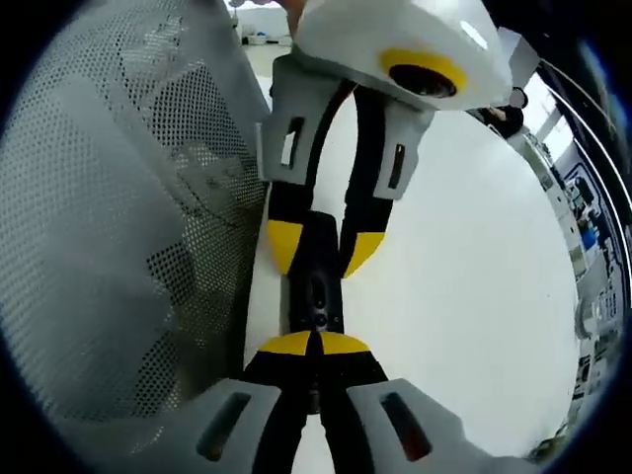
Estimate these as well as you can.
[request] how far behind point <355, 325>, depth-wise, is point <448, 127>?
[reply] 22.3 centimetres.
[request] how far behind point <387, 141>, depth-wise, is point <340, 253>?
[reply] 5.3 centimetres.
[request] how far behind the remote at <316, 296>, depth-wise, is point <251, 83>?
[reply] 2.9 centimetres.
[request] What is the depth value of point <421, 301>?
[reply] 16.4 centimetres.
